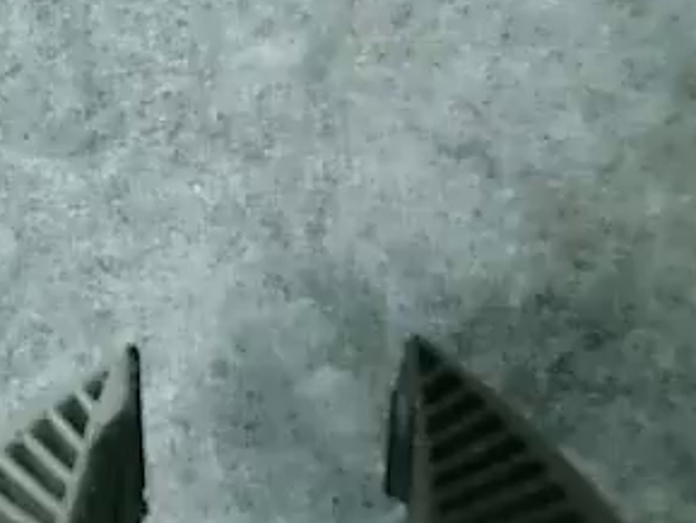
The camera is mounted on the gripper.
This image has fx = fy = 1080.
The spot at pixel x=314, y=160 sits 146 mm from the camera.
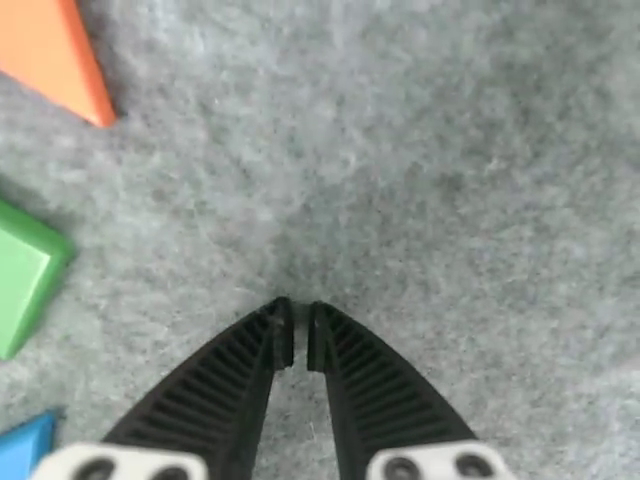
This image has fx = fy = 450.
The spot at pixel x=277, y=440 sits 132 mm from the camera.
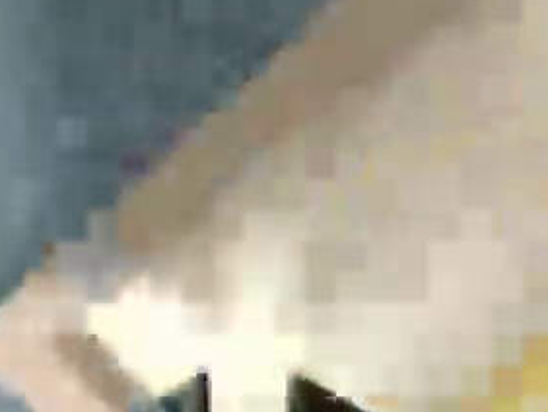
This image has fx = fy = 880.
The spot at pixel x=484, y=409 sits 135 mm from the camera.
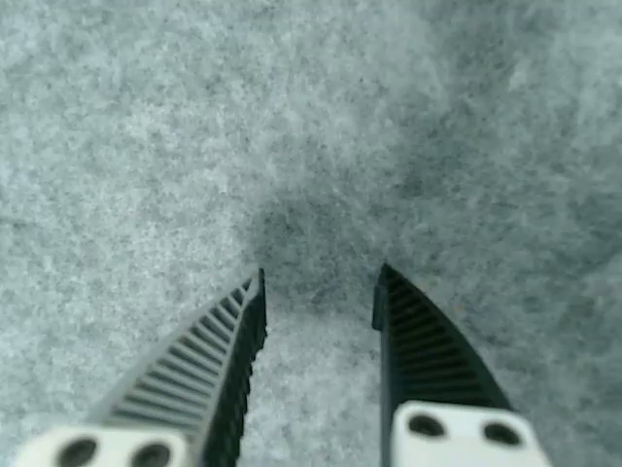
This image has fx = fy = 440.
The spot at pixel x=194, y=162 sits 121 mm from the camera.
